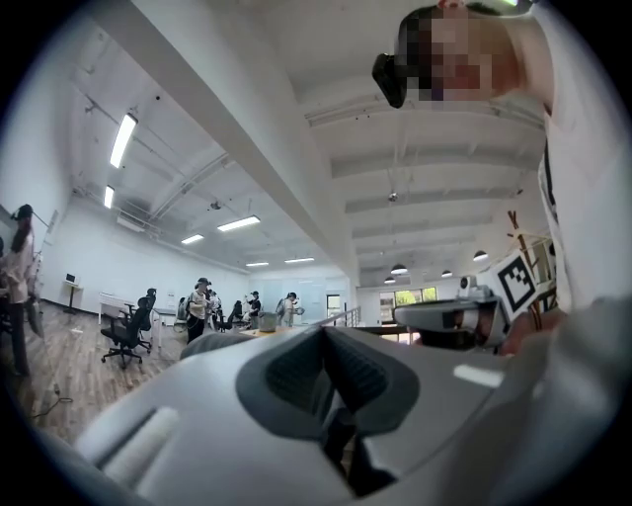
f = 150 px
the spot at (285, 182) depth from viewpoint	4.0ft
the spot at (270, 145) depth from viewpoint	3.2ft
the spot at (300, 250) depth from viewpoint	21.1ft
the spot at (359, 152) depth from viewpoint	8.1ft
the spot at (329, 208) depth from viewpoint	8.6ft
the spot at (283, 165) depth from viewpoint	3.9ft
